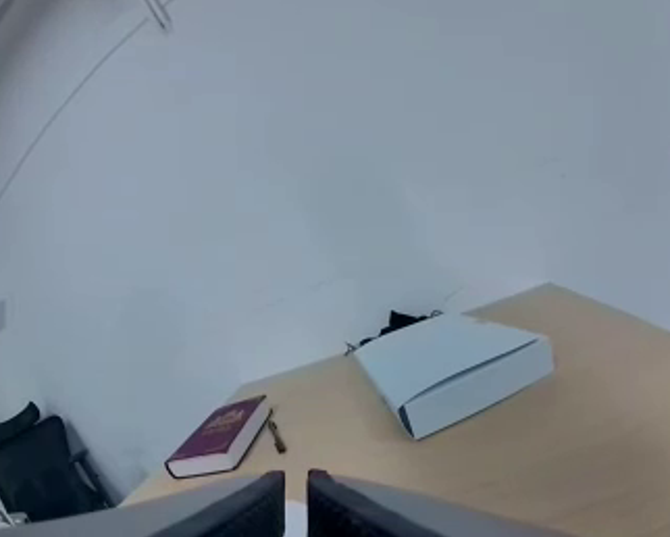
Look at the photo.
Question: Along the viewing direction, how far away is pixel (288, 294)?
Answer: Around 914 mm.

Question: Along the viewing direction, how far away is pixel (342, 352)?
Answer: Around 910 mm.

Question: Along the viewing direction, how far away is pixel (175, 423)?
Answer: Around 1059 mm.

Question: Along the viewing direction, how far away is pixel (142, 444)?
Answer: Around 1115 mm.

